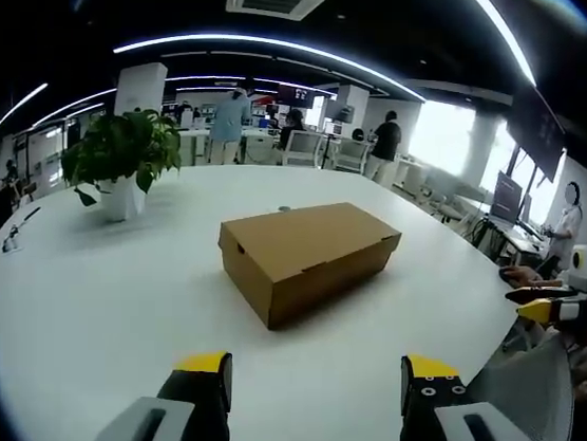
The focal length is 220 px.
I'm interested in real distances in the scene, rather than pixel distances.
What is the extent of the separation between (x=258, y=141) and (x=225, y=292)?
2.934m

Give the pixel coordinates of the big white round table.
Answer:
(97, 306)

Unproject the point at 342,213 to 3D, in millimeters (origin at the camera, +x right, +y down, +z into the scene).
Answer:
(98, -16, 441)

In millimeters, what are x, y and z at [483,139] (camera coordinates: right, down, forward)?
(3581, -1807, 2970)

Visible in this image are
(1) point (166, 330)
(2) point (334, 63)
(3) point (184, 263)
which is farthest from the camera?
(2) point (334, 63)

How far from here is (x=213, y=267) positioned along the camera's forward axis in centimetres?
37.8

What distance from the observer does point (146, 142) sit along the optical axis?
1.423 ft

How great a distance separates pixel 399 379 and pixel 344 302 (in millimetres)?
155

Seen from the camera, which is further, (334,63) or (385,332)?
(334,63)

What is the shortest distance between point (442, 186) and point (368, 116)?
9.843ft

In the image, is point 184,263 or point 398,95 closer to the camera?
point 184,263

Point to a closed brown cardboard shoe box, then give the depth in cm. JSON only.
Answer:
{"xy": [307, 257], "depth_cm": 28.5}

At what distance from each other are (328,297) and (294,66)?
19.132 feet

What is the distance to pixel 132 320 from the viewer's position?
239mm

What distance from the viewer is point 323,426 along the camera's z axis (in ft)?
0.512

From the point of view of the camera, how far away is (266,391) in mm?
192

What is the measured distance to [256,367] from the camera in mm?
220

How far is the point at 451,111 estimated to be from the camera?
11.468 ft

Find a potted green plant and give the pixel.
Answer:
[121, 158]

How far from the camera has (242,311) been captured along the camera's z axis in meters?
0.298
